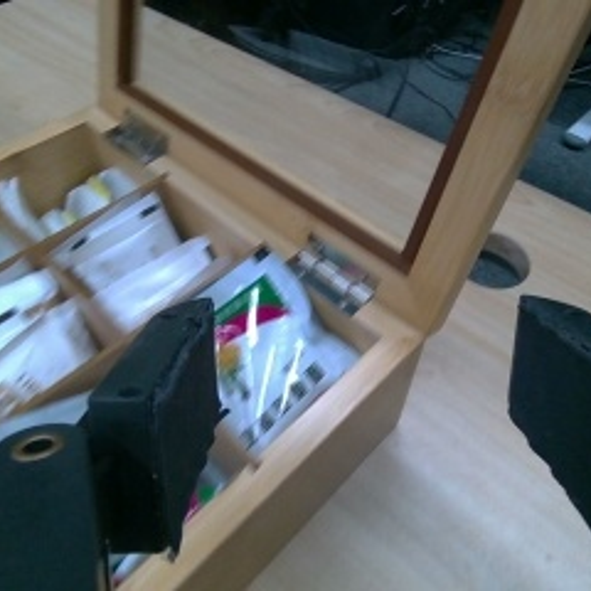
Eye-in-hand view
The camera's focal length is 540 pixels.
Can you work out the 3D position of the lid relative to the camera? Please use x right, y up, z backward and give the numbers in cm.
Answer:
(5.3, 6.9, -37.3)
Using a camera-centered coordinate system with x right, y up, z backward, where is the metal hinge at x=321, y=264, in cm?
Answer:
(0.1, 1.3, -22.7)
